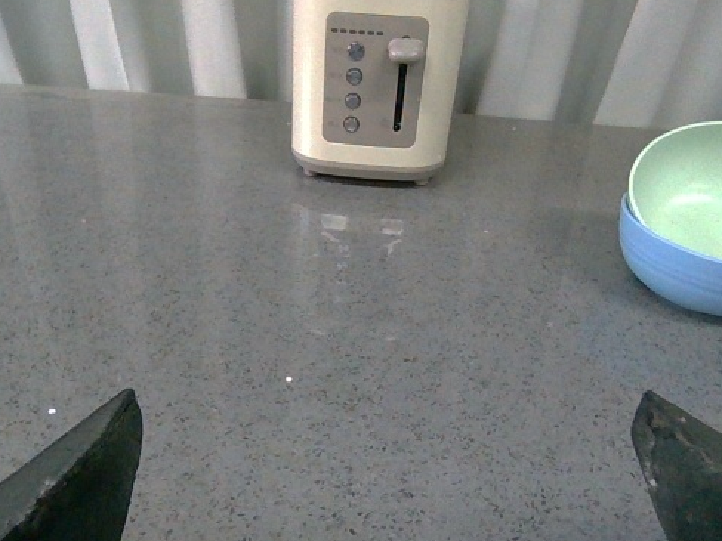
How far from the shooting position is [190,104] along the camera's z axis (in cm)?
82.4

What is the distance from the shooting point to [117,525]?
0.087 metres

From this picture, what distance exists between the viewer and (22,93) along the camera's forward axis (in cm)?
82.8

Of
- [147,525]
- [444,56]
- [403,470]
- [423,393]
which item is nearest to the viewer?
[147,525]

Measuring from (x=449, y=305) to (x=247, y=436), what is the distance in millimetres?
176

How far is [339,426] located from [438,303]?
0.139m

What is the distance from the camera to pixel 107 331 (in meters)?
0.358

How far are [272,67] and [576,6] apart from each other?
39.0cm

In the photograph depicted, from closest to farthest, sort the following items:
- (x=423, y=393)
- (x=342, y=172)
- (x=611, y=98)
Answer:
(x=423, y=393) → (x=342, y=172) → (x=611, y=98)

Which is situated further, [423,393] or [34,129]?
[34,129]

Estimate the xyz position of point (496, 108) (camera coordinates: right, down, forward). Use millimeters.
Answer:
(181, -218, 813)

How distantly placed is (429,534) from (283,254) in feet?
0.850

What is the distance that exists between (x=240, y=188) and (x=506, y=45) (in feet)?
1.342

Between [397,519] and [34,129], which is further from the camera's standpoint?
[34,129]

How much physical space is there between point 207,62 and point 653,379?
676mm

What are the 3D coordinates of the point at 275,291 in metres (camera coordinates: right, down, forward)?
(-0.060, 0.015, 0.410)

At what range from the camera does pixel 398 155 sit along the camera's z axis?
55.2 centimetres

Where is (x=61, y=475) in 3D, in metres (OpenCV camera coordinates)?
(-0.038, 0.026, 0.073)

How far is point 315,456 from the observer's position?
0.283 m

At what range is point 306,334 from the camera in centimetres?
36.9

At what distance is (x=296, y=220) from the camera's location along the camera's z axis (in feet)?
1.686

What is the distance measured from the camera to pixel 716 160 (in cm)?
45.3

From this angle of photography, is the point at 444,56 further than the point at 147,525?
Yes
